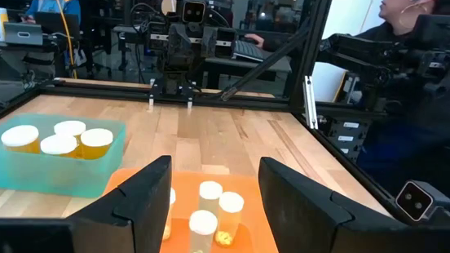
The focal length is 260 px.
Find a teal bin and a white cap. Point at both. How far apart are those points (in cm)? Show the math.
Teal bin: pixel (28, 171), depth ~ 35.3 cm
White cap: pixel (20, 135), depth ~ 37.2 cm
Offset in the image plane ~ 5.4 cm
Depth offset = 37.2 - 35.3 = 1.9 cm
Straight-line distance = sqrt(offset in the image plane**2 + depth offset**2) = sqrt(5.4**2 + 1.9**2) = 5.7 cm
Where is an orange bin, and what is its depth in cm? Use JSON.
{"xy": [252, 252], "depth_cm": 31.2}
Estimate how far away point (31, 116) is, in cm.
44.9
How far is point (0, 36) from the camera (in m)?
1.923
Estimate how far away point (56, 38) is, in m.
2.159
